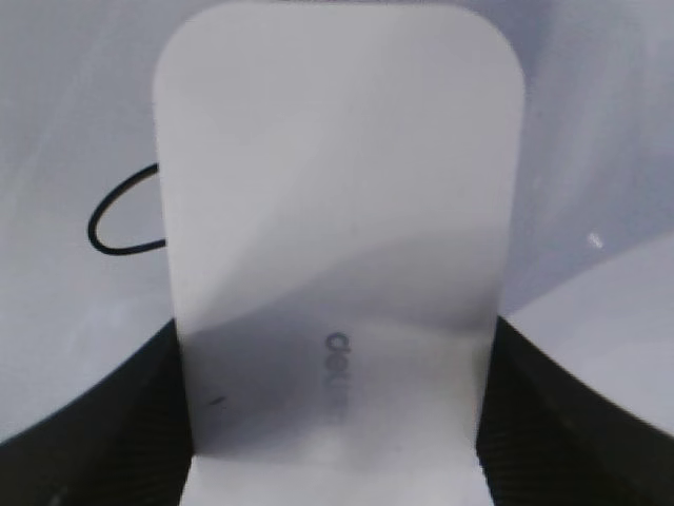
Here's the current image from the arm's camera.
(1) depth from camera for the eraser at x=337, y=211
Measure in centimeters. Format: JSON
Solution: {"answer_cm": 9}
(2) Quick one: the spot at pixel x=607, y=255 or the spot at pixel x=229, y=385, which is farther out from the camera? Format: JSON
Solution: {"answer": "spot at pixel x=607, y=255"}
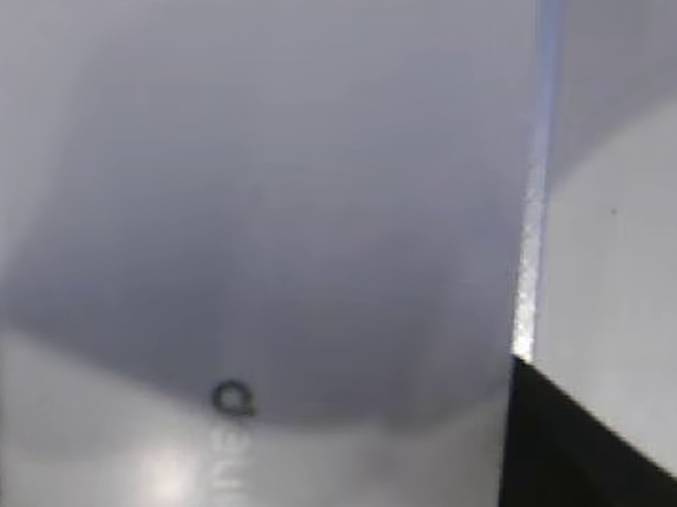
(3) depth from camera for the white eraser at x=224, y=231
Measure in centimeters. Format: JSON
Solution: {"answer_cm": 9}
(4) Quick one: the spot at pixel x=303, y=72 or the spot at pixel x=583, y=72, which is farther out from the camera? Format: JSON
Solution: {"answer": "spot at pixel x=583, y=72"}
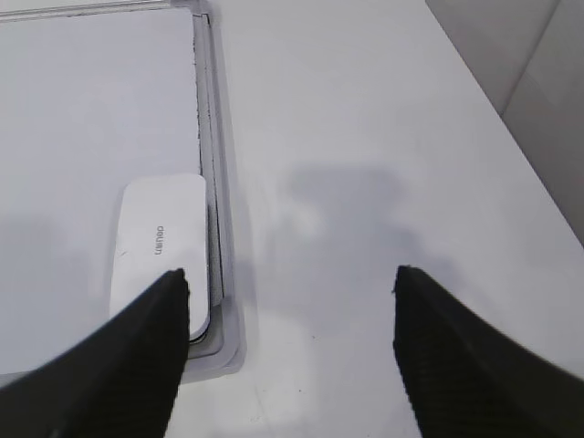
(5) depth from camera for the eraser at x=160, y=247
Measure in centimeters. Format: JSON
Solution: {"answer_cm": 30}
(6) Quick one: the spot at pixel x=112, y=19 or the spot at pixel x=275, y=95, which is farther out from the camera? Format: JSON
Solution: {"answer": "spot at pixel x=112, y=19"}
